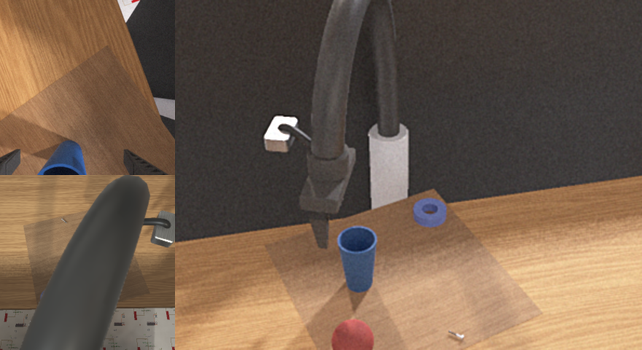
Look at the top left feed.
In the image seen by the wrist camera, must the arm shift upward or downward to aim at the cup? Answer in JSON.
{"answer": "down"}
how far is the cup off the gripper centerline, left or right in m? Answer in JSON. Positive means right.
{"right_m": -0.01}
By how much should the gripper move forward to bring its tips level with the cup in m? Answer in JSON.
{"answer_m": 0.03}
